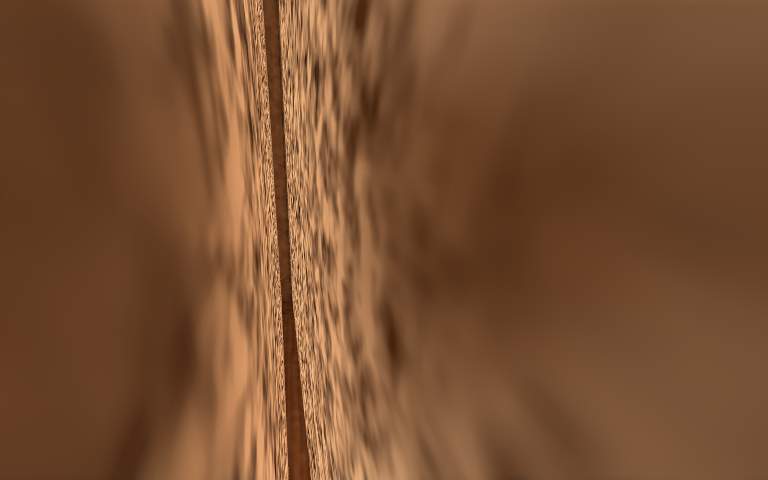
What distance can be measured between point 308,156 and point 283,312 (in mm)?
1704

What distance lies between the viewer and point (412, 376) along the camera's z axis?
0.13 metres

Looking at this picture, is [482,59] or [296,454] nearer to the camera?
[482,59]

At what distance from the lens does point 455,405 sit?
10.0cm

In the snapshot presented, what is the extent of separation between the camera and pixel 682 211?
1.61 inches

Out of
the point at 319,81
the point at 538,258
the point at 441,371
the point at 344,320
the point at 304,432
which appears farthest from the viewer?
the point at 304,432

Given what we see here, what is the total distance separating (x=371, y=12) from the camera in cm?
15.9

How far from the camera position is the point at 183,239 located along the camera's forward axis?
0.224ft

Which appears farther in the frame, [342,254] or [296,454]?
[296,454]

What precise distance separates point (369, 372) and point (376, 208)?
0.411ft

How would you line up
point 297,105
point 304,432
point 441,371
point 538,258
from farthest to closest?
1. point 304,432
2. point 297,105
3. point 441,371
4. point 538,258

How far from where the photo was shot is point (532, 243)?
6.6 cm

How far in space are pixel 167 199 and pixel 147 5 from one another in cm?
4.0

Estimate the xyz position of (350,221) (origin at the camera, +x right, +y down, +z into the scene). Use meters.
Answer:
(-0.029, -0.016, 0.234)

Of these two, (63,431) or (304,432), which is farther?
(304,432)

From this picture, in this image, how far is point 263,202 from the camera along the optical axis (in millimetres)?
428

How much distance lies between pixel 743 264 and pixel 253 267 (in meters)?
0.25

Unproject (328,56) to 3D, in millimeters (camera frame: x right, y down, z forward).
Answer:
(-58, -193, 284)

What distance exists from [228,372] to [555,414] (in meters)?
0.12

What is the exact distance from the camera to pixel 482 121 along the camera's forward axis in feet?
0.26

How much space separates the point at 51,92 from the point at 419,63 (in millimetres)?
111

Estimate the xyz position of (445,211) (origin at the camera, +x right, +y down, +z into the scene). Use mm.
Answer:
(23, -10, 99)

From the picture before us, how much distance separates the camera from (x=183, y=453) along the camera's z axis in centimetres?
6.1
